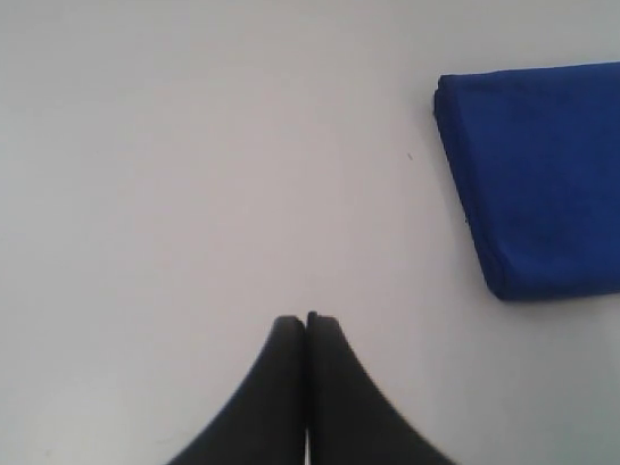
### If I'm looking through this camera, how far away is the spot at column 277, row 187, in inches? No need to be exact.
15 in

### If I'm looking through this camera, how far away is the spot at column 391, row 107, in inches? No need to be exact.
17 in

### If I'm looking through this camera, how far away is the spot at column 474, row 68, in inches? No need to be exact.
17 in

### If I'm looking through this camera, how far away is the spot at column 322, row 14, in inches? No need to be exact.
18 in

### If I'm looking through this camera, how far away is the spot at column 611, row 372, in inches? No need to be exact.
13 in

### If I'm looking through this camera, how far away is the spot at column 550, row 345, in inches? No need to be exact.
13 in

